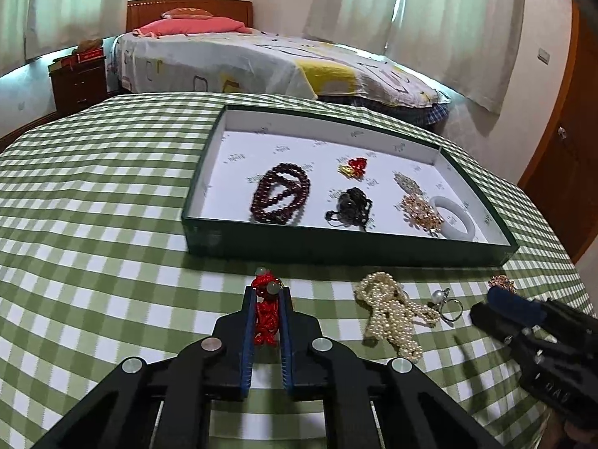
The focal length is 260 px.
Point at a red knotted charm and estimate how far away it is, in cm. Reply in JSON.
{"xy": [266, 317], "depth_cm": 11.1}
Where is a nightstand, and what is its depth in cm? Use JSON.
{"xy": [79, 82], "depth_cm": 126.3}
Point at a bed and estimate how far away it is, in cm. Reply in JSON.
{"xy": [268, 63], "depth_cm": 52.3}
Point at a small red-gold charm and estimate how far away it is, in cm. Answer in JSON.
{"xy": [355, 167], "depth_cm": 26.5}
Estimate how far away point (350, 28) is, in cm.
141.0
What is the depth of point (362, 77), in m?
0.62
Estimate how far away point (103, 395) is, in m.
0.05
